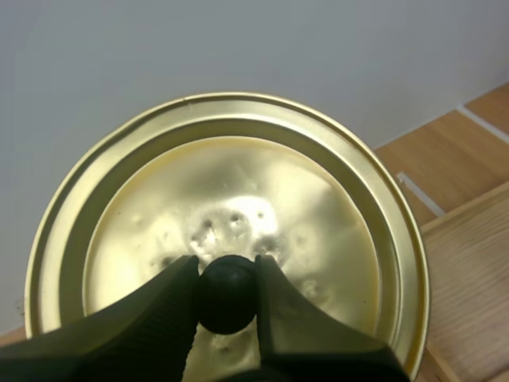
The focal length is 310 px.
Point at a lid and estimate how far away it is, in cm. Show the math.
Pixel: (211, 177)
Endpoints: (50, 204), (421, 245)
Size in pixels = sqrt((421 - 50)^2 + (245 - 204)^2) = 373 px
Real size: about 16.2 cm
Depth = focal length * real size / size in pixels = 310 * 16.2 / 373 = 13.5 cm
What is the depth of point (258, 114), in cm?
14.2
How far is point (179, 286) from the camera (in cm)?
9.6
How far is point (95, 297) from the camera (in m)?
0.138
